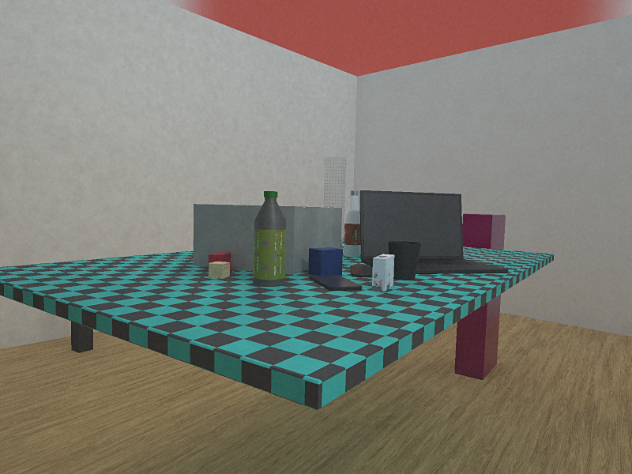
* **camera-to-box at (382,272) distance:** 35.6 inches.
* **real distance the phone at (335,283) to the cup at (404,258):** 8.1 inches.
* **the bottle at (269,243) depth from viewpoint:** 36.1 inches.
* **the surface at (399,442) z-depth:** 70.4 inches.
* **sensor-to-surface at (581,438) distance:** 73.3 inches.
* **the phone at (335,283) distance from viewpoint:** 37.2 inches.
